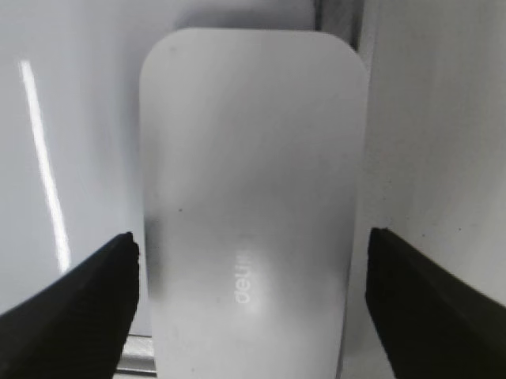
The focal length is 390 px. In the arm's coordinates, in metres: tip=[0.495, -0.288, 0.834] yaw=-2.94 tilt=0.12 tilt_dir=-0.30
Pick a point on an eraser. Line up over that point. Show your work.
Eraser: pixel (249, 205)
Where the gripper would land: (251, 256)
Gap right in the image ≈ 0.000 m
Gap up in the image ≈ 0.020 m
Image right, in the arm's axes = (cos(yaw), sin(yaw)) = (cos(-2.94), sin(-2.94)) = (-0.980, -0.200)
Image up, in the arm's axes = (-sin(yaw), cos(yaw)) = (0.200, -0.980)
Move = gap right · image right + gap up · image up = 0.000 · (-0.980, -0.200) + 0.020 · (0.200, -0.980) = (0.004, -0.020) m
New position = tip + move = (0.495, -0.288) + (0.004, -0.020) = (0.499, -0.308) m
Length of the move = √(0.004² + (-0.020)²) = 0.02040 m
Lined up to begin with (within 0.02 m)? 0.02040 ≥ 0.02, so no
